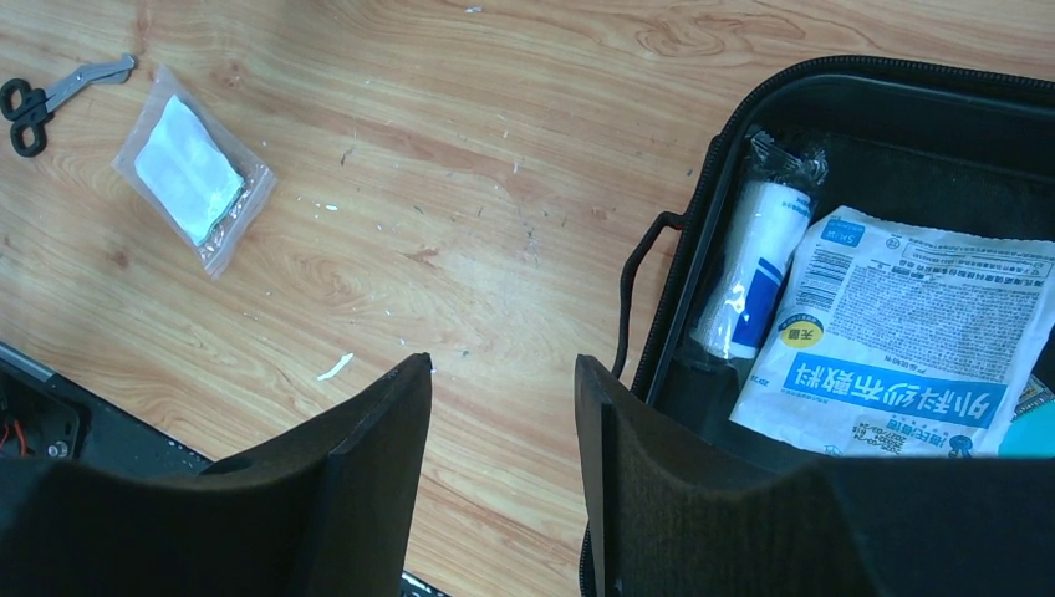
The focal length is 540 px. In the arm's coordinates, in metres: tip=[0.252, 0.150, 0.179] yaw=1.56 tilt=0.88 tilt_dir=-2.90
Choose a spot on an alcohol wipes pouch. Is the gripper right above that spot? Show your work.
Alcohol wipes pouch: pixel (192, 168)
Going straight down, the gripper lands at: (596, 325)
Gap right in the picture ≈ -0.288 m
Gap up in the picture ≈ 0.106 m
Picture right, in the arm's axes = (cos(yaw), sin(yaw)) = (cos(1.56), sin(1.56)) = (0.011, 1.000)
Picture up, in the arm's axes = (-sin(yaw), cos(yaw)) = (-1.000, 0.011)
Move = gap right × picture right + gap up × picture up = -0.288 × (0.011, 1.000) + 0.106 × (-1.000, 0.011) = (-0.109, -0.287) m
New position = tip + move = (0.252, 0.150) + (-0.109, -0.287) = (0.143, -0.137) m
Distance to move = √((-0.109)² + (-0.287)²) = 0.307 m
Lined up (within 0.02 m)? 0.307 ≥ 0.02, so no
